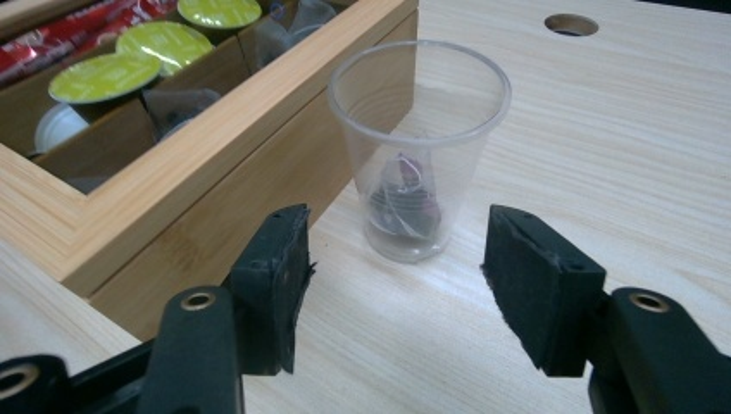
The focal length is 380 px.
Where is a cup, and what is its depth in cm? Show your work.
Position in the image: (419, 92)
Edges: (363, 216), (442, 41)
Span in the image = √((442 − 363)² + (216 − 41)²) = 192 px
Physical span ≈ 8.7 cm
Depth = focal length × physical span / span in the image = 380 × 8.7 / 192 = 17.2 cm
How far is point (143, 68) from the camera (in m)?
0.190
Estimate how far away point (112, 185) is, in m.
0.127
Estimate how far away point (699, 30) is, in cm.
35.2
